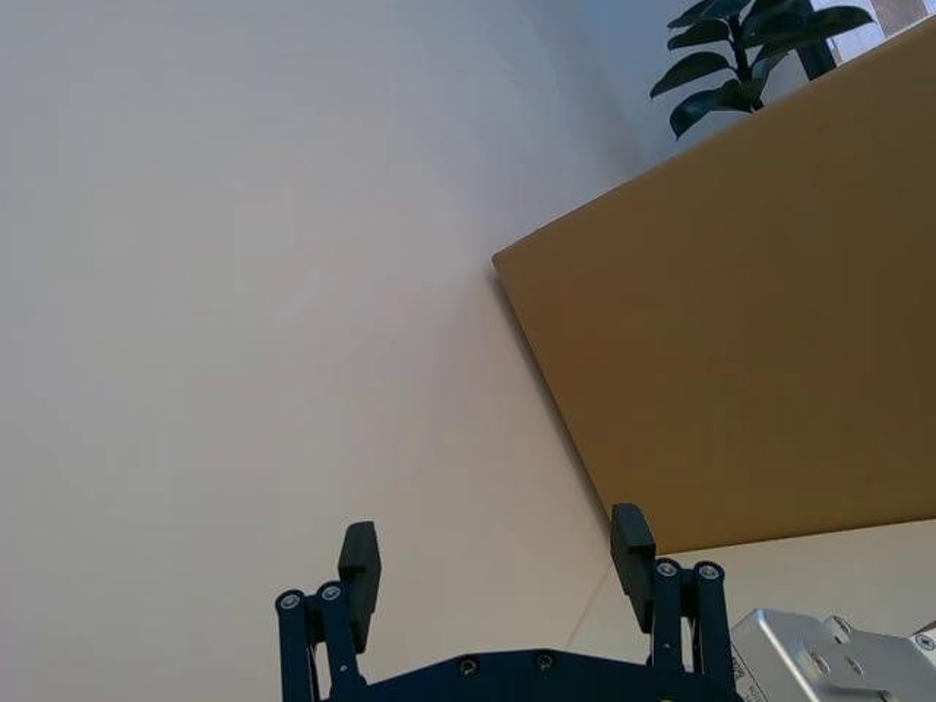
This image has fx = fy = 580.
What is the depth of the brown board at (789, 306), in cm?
71.0
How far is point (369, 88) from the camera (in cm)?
76.4
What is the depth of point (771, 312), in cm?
70.7
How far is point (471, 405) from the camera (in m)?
0.740
